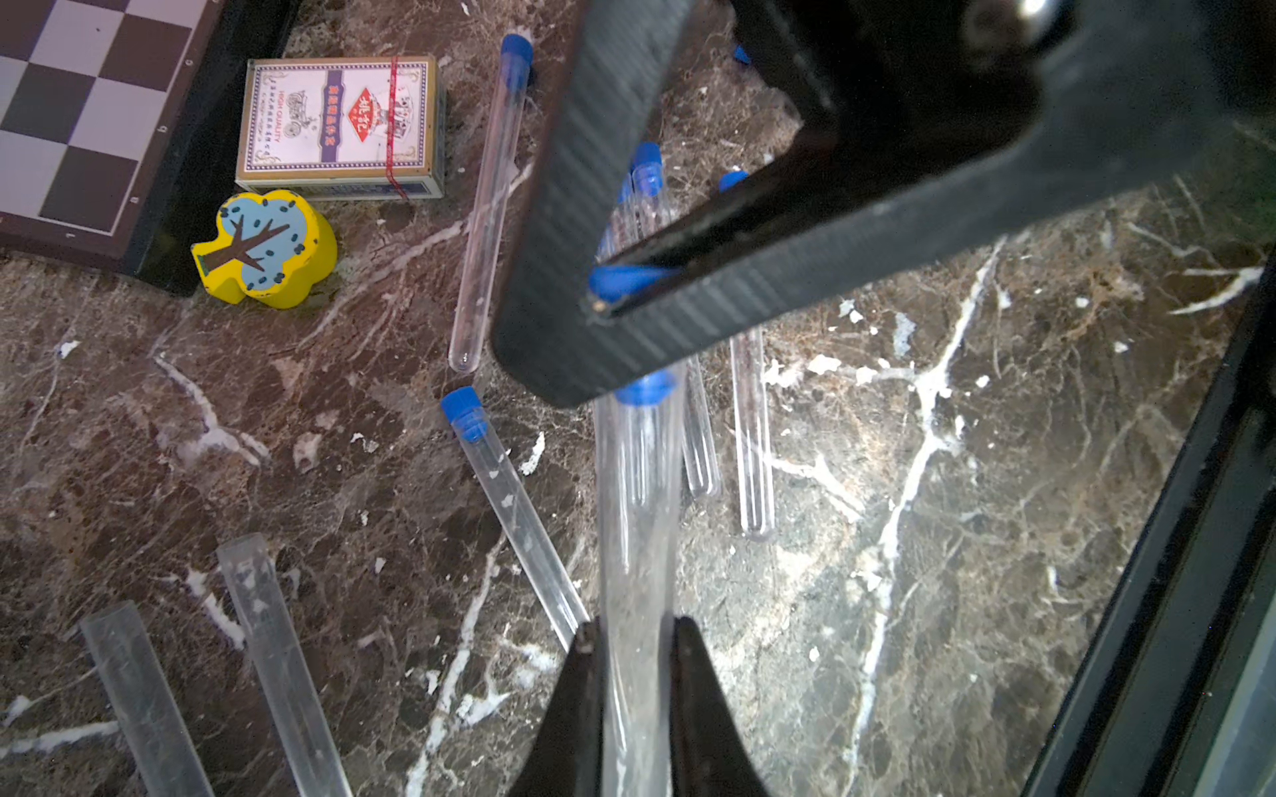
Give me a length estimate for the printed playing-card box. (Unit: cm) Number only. 9.2
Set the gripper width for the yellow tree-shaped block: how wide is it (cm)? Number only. 5.7
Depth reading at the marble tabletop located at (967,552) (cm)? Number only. 20.3
